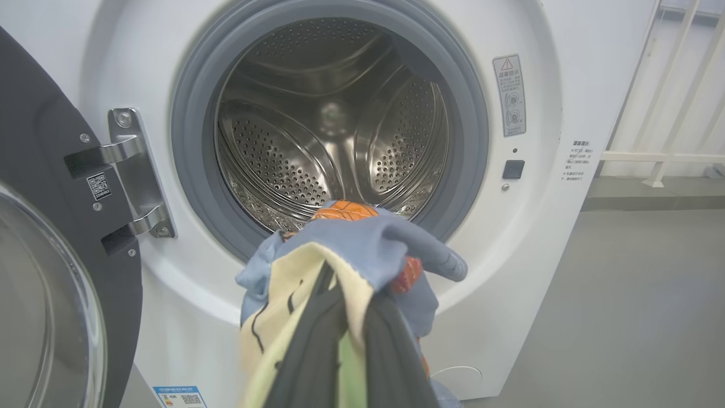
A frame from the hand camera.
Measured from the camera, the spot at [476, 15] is 25 centimetres away.
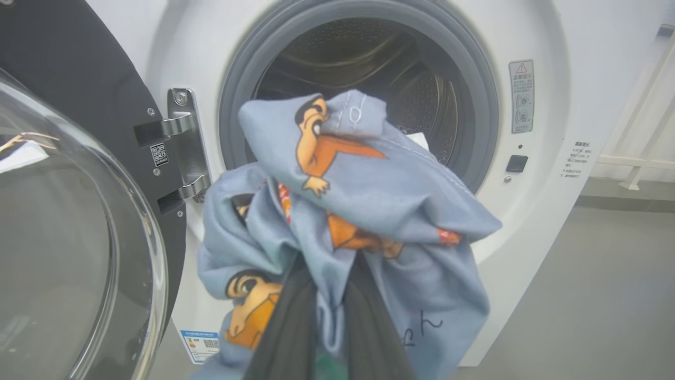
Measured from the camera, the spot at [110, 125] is 20 centimetres away.
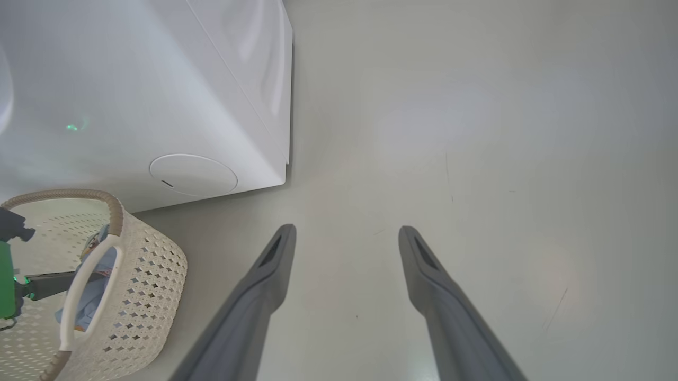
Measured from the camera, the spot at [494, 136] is 37 centimetres away.
